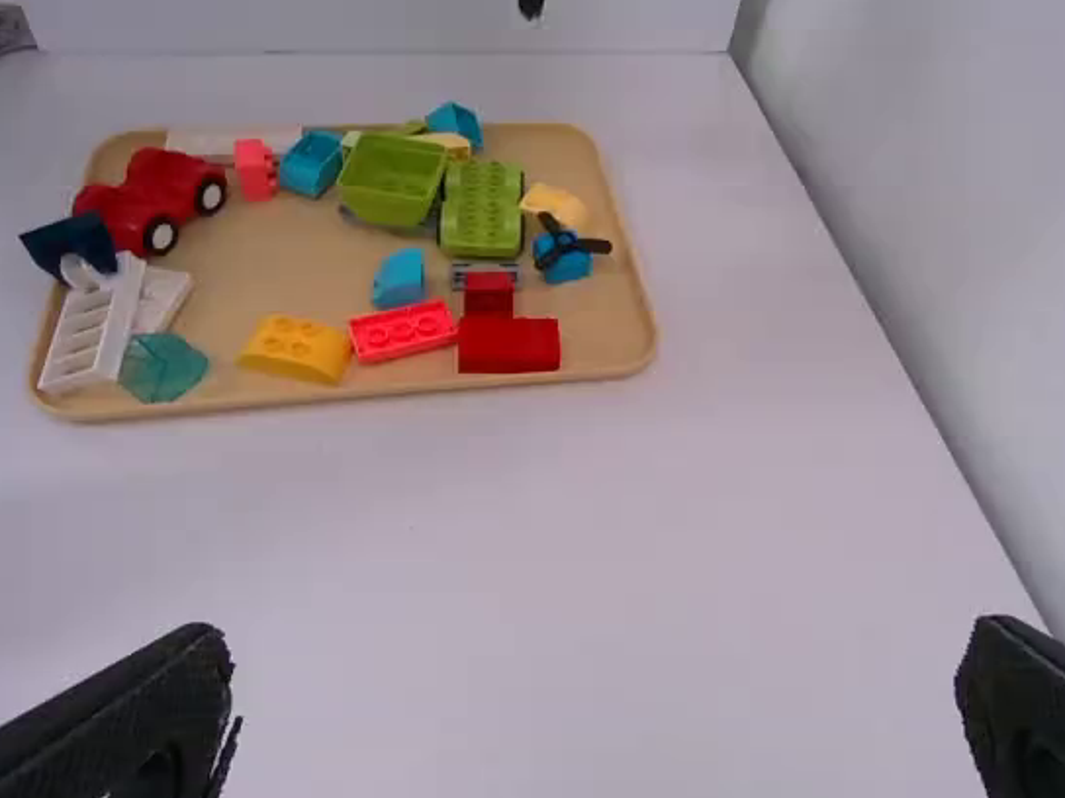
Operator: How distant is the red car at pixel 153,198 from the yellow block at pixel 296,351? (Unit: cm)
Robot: About 16.6 centimetres.
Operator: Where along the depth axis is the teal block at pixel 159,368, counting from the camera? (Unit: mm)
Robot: About 445 millimetres.
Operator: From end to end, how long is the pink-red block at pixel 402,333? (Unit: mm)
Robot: About 66 millimetres.
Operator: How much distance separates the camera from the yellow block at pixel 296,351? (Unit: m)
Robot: About 0.459 metres.
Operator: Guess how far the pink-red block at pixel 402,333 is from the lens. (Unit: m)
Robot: About 0.490 metres.
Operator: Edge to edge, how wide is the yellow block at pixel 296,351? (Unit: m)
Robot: About 0.036 metres.
